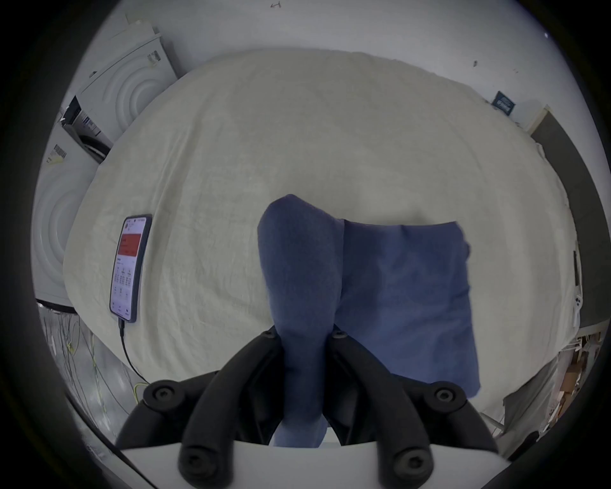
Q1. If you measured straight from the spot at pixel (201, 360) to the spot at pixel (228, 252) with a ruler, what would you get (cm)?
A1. It comes to 13.0 centimetres.

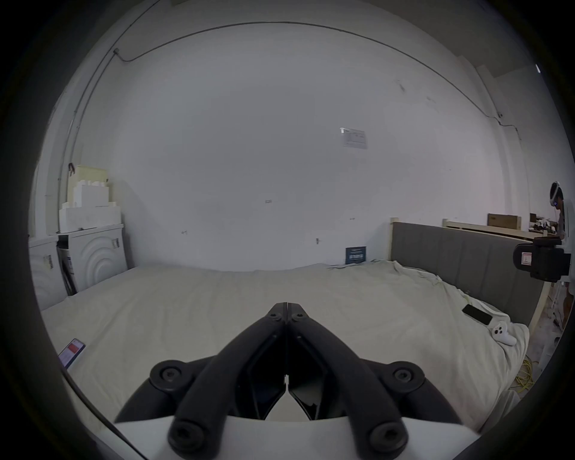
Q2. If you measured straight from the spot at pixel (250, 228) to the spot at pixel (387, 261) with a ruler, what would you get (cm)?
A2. It comes to 101.9 centimetres.

